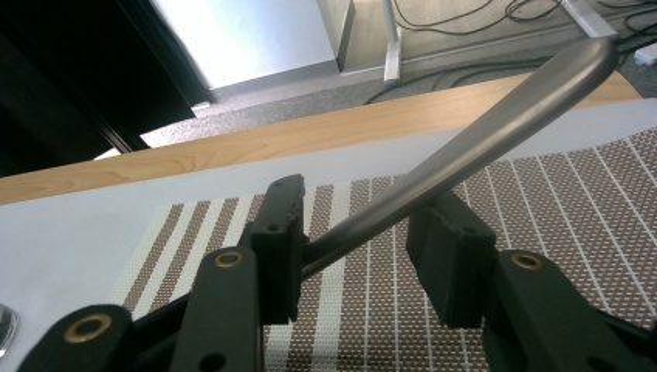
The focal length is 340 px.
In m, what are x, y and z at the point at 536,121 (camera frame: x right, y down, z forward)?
(0.040, -0.012, 0.064)

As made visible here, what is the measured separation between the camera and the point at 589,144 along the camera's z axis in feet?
0.56

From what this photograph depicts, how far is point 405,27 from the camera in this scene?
178.0 centimetres

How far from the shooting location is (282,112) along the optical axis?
1.58 meters

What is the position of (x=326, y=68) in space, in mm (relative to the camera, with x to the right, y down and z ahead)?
(-6, -567, 1644)

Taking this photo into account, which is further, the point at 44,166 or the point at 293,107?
the point at 293,107

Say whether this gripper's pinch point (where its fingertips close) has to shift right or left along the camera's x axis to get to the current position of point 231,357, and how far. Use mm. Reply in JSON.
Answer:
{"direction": "left", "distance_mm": 23}

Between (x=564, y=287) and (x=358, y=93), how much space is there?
1487 millimetres

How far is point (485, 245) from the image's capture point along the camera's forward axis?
0.07m

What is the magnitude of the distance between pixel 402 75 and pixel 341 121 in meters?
1.30

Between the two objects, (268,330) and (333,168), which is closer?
(268,330)

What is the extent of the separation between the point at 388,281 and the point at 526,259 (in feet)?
0.30

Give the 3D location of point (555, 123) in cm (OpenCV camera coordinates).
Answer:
(12.8, -3.5, 18.7)

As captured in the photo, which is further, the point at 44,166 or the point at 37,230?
the point at 44,166

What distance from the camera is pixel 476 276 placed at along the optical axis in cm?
7.3

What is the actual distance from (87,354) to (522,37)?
1690mm

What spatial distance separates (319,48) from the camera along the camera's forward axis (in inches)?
62.60

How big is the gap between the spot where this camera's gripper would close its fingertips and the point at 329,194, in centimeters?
9.4

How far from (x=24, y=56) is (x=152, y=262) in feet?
4.57

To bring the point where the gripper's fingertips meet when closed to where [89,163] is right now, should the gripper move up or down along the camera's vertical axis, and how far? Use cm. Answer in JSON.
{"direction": "up", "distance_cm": 3.2}

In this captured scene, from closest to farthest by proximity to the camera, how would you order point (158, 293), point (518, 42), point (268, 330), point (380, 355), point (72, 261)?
point (380, 355) < point (268, 330) < point (158, 293) < point (72, 261) < point (518, 42)

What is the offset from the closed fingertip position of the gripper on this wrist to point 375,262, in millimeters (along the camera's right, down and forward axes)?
(15, 31, 51)

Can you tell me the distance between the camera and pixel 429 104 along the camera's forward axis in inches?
10.52

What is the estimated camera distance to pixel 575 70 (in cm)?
6.1

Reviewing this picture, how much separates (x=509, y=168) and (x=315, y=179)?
0.11 meters

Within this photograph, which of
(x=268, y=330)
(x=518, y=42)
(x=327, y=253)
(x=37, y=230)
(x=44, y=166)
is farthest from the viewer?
(x=518, y=42)

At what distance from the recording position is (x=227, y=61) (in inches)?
67.68
